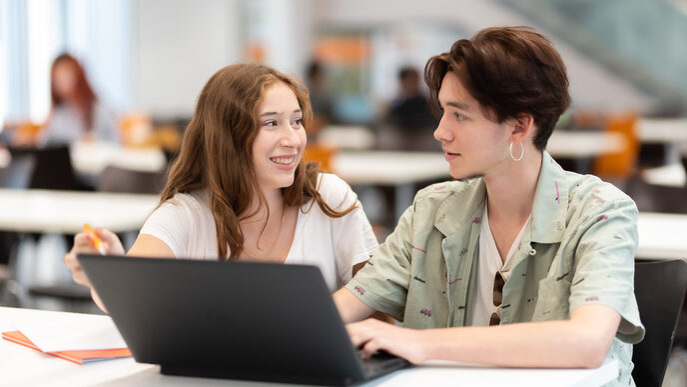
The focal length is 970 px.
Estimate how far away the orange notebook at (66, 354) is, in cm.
167.4
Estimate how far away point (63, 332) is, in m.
1.817
